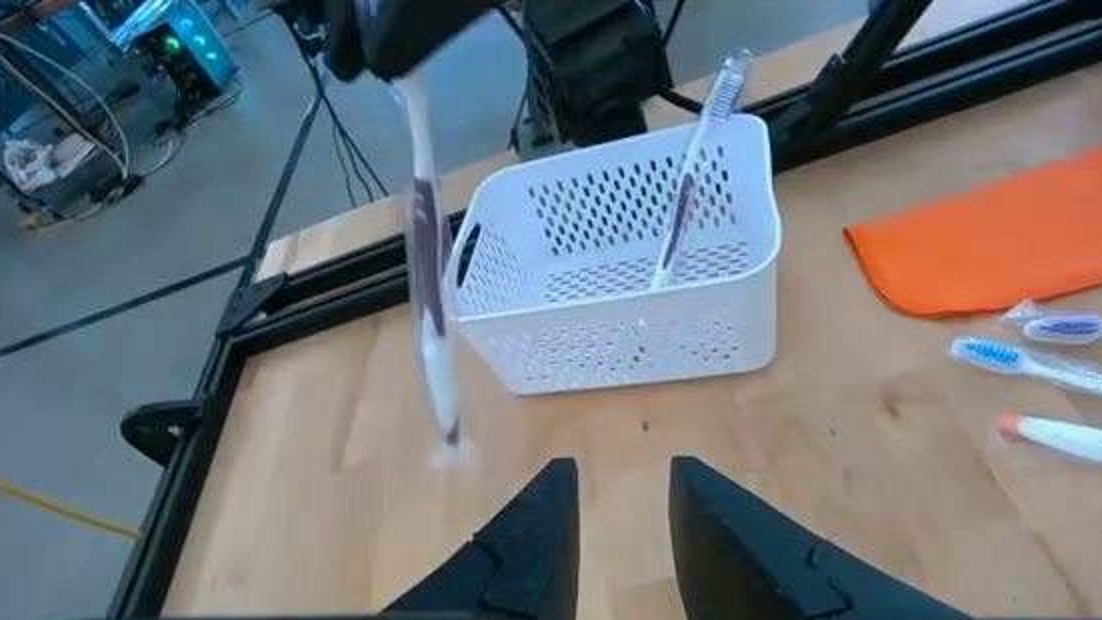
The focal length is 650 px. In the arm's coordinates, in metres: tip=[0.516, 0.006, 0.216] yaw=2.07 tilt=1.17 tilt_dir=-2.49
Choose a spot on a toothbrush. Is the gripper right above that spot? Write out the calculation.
Toothbrush: pixel (979, 351)
Going straight down, the gripper lands: below the picture
Offset right in the picture ≈ 0.144 m
Offset up in the picture ≈ 0.173 m
Picture right, in the arm's axes = (cos(yaw), sin(yaw)) = (cos(2.07), sin(2.07)) = (-0.479, 0.878)
Picture up, in the arm's axes = (-sin(yaw), cos(yaw)) = (-0.878, -0.479)
Move = offset right · picture right + offset up · picture up = 0.144 · (-0.479, 0.878) + 0.173 · (-0.878, -0.479) = (-0.221, 0.044) m
New position = tip + move = (0.516, 0.006) + (-0.221, 0.044) = (0.295, 0.050) m
Distance to move = √((-0.221)² + 0.044²) = 0.225 m
Lined up (within 0.02 m)? 0.225 ≥ 0.02, so no
